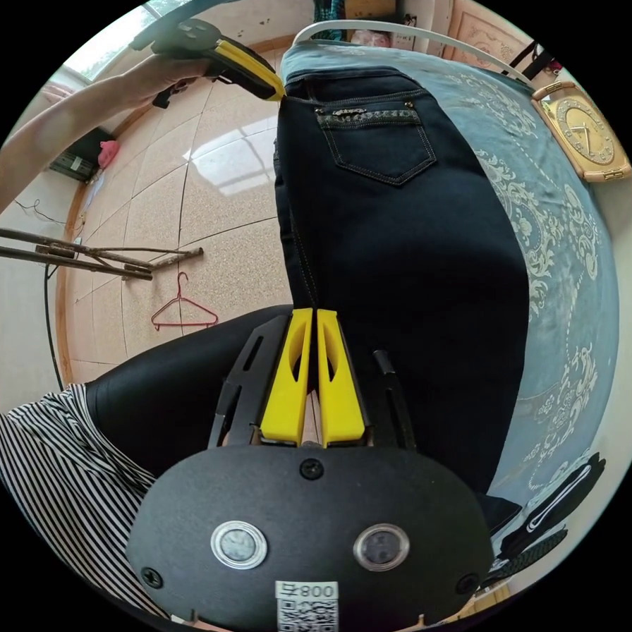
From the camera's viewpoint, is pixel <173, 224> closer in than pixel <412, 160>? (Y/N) N
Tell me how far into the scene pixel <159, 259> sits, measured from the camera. Its depth is about 964 mm.
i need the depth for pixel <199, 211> Around 940 mm.
